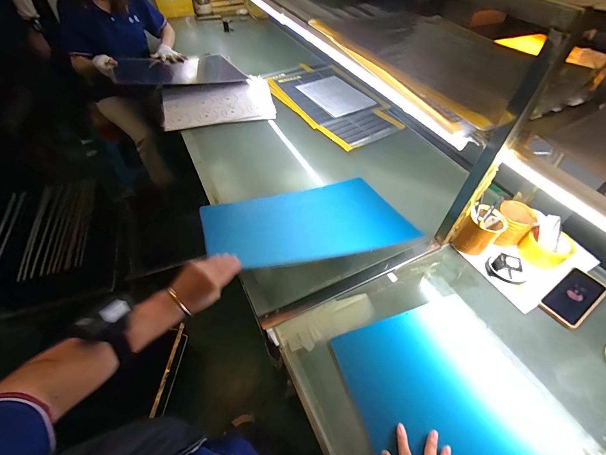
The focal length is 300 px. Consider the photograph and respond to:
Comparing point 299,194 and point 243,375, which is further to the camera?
point 243,375

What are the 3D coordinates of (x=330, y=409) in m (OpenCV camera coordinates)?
(0.050, 0.330, 0.536)

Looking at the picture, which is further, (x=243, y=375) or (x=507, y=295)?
(x=243, y=375)

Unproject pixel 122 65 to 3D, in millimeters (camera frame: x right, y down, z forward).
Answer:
(-960, -863, 1577)

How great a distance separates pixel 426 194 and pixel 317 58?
3.098 feet

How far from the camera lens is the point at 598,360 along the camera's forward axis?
0.603 m

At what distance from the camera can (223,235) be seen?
0.732 m

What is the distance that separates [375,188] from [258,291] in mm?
745

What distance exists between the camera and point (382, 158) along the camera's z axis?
46.92 inches

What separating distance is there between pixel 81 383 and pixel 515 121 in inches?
29.86

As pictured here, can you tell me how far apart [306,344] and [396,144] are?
0.857m

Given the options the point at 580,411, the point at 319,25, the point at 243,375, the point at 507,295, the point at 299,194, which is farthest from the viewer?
the point at 243,375

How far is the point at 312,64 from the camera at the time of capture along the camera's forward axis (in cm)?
159.4

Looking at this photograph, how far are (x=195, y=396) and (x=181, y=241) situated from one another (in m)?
1.179

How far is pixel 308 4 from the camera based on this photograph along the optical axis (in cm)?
108.1

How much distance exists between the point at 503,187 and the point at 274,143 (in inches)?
29.39

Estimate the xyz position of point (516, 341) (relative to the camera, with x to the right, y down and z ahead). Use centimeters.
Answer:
(44.4, 23.7, 61.5)

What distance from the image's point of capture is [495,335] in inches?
24.55

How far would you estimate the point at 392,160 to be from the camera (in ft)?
3.894

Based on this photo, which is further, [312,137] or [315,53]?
[315,53]

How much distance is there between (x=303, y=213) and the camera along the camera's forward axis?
0.816m

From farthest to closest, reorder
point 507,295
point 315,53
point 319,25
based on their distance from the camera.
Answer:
point 315,53
point 319,25
point 507,295

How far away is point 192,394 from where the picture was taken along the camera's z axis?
125.2 centimetres
